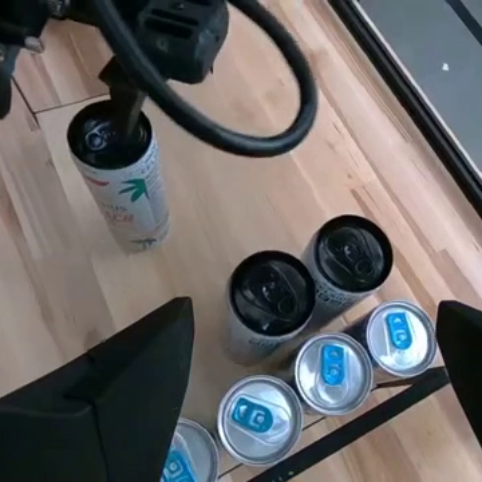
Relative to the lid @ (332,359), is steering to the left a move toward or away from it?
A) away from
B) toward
A
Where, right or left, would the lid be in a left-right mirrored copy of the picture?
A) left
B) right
A
